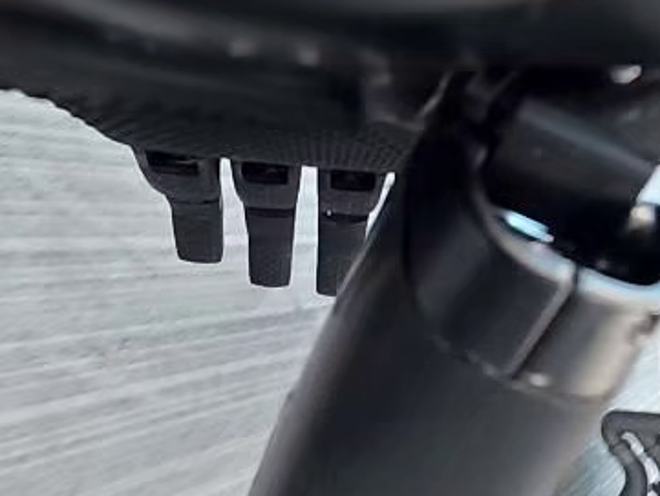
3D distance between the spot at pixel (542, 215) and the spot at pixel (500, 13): 2.3 centimeters
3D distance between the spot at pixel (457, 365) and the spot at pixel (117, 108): 5.0 centimeters
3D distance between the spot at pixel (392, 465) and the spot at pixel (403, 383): 1.2 centimeters
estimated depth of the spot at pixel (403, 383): 6.2 centimeters
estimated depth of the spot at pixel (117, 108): 6.9 centimeters
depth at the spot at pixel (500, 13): 4.7 centimeters
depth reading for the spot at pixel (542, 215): 6.2 centimeters
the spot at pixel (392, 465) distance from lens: 6.6 centimeters
